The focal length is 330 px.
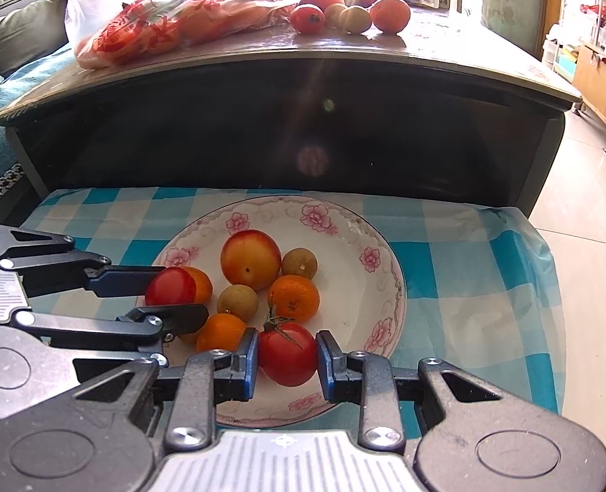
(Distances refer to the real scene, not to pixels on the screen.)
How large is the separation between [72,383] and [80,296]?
22.4 cm

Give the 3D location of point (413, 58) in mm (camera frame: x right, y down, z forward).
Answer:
(77, -129, 196)

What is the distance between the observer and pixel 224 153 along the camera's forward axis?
0.304 m

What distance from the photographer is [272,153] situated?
0.295 metres

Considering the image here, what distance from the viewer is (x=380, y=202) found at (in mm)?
301

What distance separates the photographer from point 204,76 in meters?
0.239

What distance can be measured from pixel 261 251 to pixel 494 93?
0.211m

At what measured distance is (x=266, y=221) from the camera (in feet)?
0.909

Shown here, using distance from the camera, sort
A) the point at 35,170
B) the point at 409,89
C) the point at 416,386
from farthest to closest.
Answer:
the point at 35,170 > the point at 409,89 > the point at 416,386

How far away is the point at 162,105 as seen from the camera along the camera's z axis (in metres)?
0.269

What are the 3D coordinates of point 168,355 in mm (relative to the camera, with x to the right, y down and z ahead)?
(-89, 73, 201)

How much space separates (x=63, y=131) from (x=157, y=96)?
15.8 cm

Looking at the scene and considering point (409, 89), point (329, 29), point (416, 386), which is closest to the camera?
point (416, 386)

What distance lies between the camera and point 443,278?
0.798 feet

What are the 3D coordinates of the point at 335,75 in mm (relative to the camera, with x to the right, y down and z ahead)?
(26, -127, 226)

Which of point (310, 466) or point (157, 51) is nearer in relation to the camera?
point (310, 466)

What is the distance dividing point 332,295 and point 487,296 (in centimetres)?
11.9

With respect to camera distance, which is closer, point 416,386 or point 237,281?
point 416,386

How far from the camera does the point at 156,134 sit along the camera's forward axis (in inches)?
11.67

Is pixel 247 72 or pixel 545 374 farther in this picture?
pixel 247 72

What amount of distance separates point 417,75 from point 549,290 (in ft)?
0.634

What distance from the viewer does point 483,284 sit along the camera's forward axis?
0.231m
